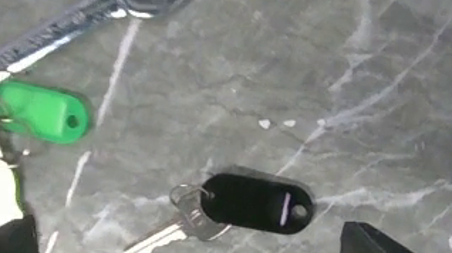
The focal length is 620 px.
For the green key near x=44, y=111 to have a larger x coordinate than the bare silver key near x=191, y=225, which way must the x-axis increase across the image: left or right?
left

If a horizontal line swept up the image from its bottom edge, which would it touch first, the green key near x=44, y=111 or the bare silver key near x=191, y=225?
the bare silver key

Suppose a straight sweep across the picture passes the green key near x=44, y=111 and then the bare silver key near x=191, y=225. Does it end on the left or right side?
right

